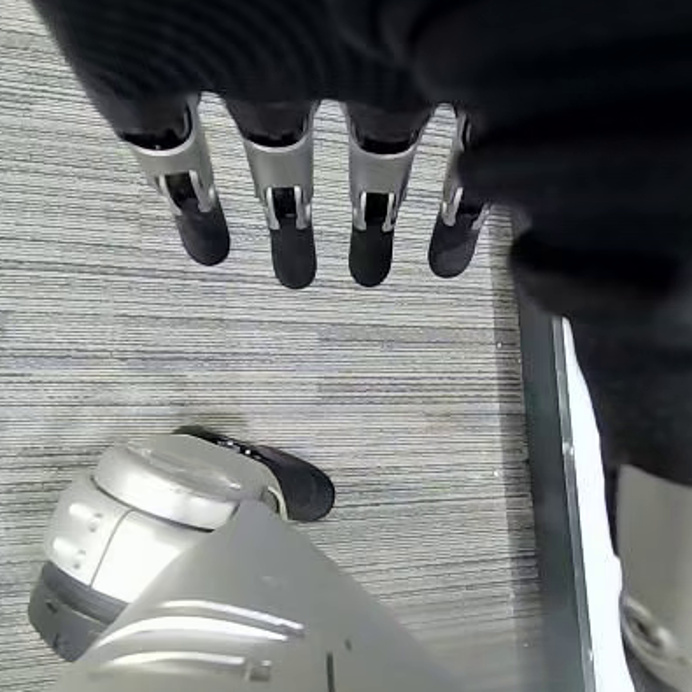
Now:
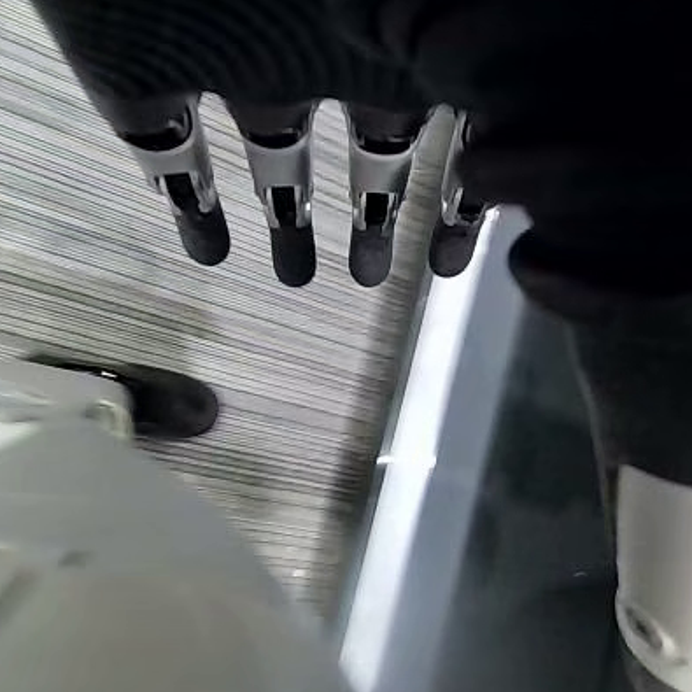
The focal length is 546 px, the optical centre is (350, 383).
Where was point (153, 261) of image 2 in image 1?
hidden
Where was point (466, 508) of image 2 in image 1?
hidden
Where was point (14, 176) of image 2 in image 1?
hidden
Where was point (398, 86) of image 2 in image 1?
on the gripper
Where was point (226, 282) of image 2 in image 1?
hidden
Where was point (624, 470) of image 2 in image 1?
on the gripper
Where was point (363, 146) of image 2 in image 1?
on the gripper
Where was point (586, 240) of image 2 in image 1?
on the gripper
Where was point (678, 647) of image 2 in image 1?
on the gripper
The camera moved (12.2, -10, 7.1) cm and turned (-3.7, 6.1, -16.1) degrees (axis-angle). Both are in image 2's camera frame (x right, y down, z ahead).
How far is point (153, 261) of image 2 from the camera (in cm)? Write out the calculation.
In image 1: hidden, so can't triangulate
Depth ~ 50.1 cm
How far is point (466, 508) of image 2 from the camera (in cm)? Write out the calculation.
In image 1: hidden, so can't triangulate
Depth ~ 49.6 cm
